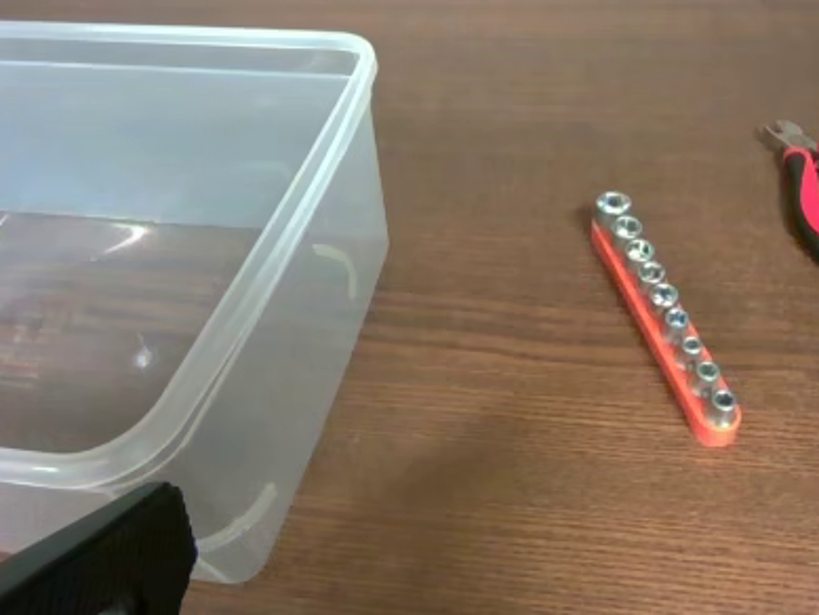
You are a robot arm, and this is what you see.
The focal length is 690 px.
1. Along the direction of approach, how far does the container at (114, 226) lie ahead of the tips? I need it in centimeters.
25.2 cm or so.
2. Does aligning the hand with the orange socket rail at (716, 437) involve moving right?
yes
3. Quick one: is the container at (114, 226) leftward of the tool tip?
yes
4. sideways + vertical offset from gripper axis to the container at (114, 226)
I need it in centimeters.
The sideways and vertical offset from the gripper's axis to the container at (114, 226) is 20.3 cm to the left and 5.4 cm down.
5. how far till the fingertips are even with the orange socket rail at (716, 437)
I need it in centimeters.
The orange socket rail at (716, 437) is 12.5 cm ahead.
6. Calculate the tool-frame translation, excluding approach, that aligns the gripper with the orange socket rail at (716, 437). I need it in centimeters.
To center the orange socket rail at (716, 437) on the tool axis, the gripper moves 7.4 cm to the right and 8.4 cm down.
